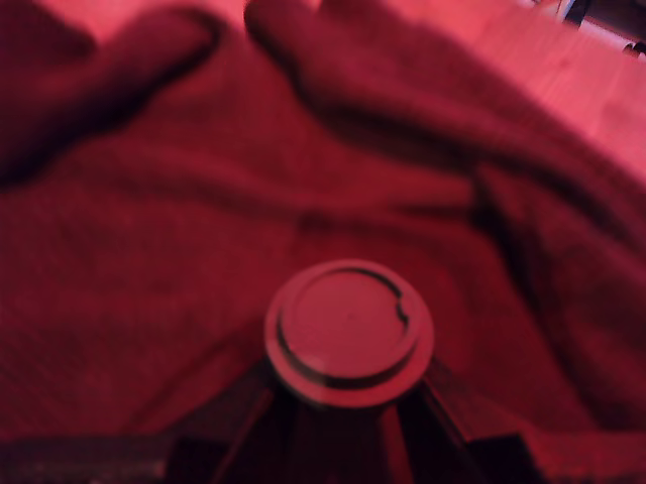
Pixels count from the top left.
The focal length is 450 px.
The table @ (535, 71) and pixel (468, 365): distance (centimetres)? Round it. Roughly 23 cm.
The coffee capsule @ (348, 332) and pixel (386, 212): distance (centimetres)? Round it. Roughly 10 cm.
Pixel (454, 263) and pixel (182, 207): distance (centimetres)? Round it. Roughly 11 cm.
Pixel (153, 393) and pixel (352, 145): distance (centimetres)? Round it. Roughly 13 cm.
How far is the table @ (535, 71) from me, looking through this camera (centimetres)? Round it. That's 30 cm.
